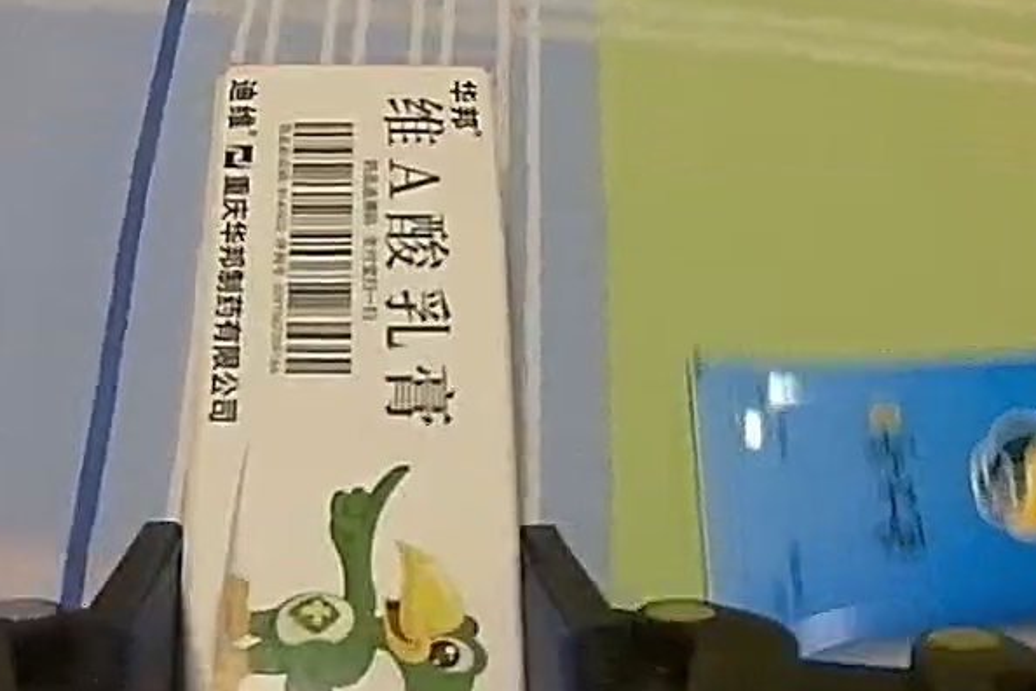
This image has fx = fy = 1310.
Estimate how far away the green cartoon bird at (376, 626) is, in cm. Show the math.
Real span ≈ 2.2 cm
Opposite edges: (273, 674), (457, 590)
Span in the image = √((457 - 273)² + (674 - 590)²) = 202 px
Distance from the camera = focal length · real span / span in the image = 1310 · 2.2 / 202 = 14.3 cm
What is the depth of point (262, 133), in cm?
18.2
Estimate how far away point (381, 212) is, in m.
0.173
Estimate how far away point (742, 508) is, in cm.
17.3
